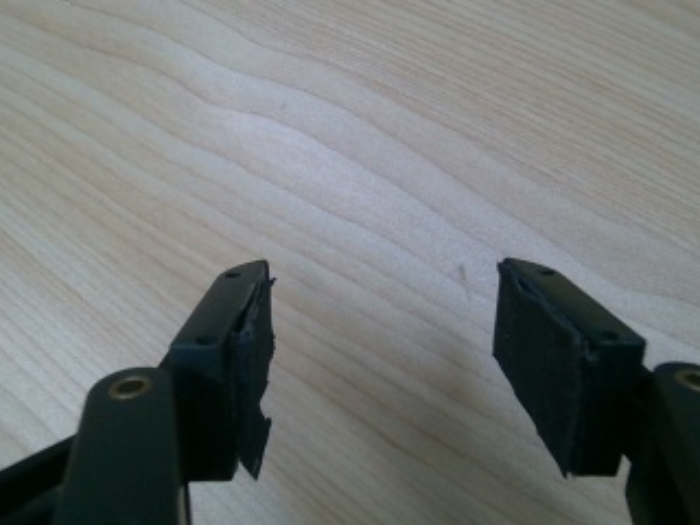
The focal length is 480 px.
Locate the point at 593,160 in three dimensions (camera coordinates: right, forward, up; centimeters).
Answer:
(7.2, 14.2, 3.0)

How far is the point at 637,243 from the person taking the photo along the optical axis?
0.436 feet

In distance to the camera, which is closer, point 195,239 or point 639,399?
point 639,399

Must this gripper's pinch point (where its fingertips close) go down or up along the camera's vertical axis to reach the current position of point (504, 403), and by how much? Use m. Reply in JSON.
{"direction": "down", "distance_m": 0.029}

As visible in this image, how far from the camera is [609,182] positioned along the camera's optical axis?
0.139 metres

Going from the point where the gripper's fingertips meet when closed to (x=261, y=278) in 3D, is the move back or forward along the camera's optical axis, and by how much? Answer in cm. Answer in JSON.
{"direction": "back", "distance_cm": 2.0}

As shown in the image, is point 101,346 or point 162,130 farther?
point 162,130

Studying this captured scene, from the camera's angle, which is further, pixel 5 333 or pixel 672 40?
pixel 672 40

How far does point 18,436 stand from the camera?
12.0 centimetres

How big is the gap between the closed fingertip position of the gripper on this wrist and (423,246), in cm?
2.8

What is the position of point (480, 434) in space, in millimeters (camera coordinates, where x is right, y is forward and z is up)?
(32, 118, -43)

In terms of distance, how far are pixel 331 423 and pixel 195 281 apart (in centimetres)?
5.4

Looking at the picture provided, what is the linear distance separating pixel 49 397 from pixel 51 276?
0.034m

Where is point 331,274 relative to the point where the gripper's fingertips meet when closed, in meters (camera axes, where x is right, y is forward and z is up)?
(-0.013, 0.020, 0.003)

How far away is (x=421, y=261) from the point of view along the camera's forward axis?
0.133m

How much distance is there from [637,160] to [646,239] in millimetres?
25

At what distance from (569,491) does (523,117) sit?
10.5 cm

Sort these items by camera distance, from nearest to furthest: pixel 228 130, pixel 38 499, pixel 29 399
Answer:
pixel 38 499 < pixel 29 399 < pixel 228 130

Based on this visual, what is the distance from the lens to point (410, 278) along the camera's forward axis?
131 mm

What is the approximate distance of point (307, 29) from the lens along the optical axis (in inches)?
6.33

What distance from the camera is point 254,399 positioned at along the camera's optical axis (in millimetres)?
78

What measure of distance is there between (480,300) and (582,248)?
0.033 meters

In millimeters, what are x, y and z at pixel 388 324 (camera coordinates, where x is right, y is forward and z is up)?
(10, 127, -17)

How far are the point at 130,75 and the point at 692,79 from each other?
18.1 centimetres

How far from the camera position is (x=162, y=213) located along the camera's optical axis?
5.50 inches

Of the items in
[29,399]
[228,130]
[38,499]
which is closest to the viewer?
[38,499]

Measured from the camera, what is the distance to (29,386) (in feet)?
0.408
